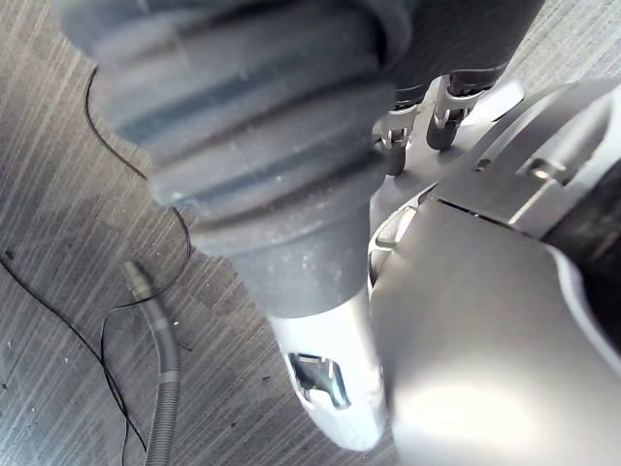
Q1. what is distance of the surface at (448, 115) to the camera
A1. approx. 17.1 cm

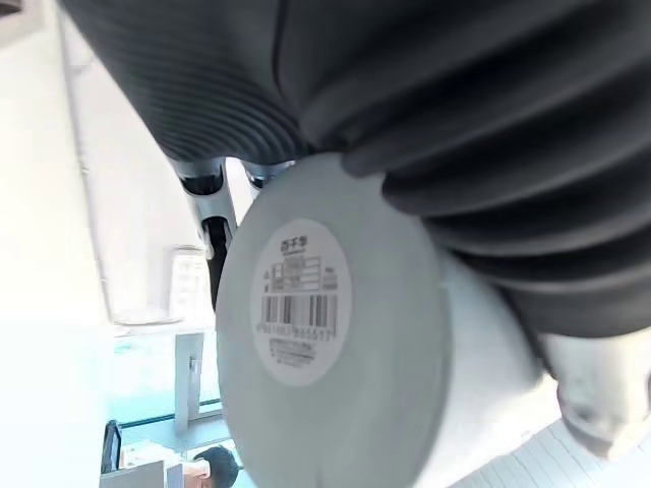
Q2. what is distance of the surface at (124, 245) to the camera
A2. approx. 70.5 cm

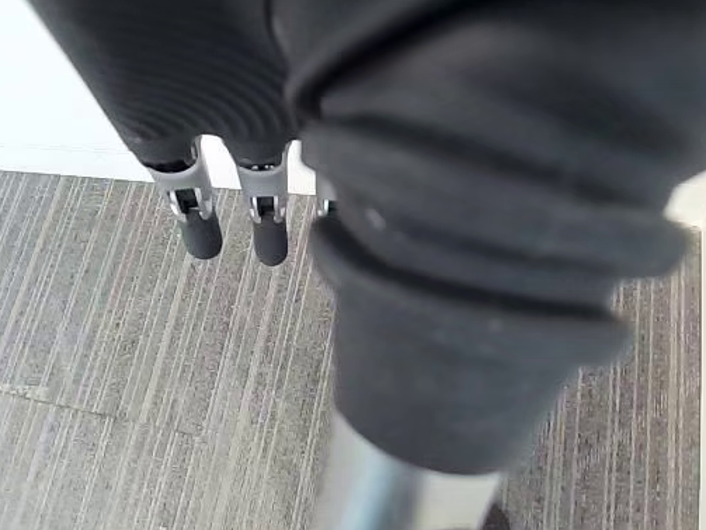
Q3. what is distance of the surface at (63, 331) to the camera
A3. approx. 60.4 cm

